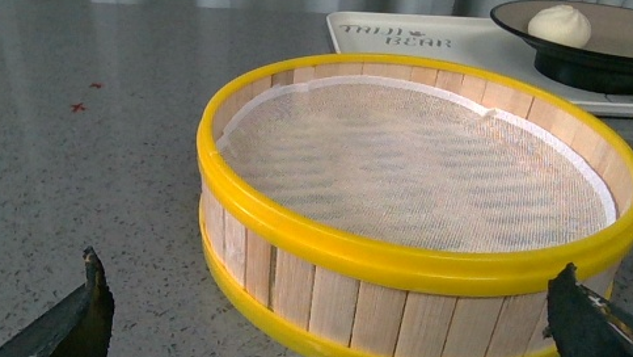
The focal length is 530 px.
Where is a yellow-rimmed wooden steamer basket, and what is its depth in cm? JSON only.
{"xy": [412, 315], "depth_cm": 19.0}
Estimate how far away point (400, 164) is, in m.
0.309
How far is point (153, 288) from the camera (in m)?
0.252
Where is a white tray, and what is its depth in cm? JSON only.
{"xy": [479, 42], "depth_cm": 64.4}
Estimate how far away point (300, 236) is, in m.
0.192
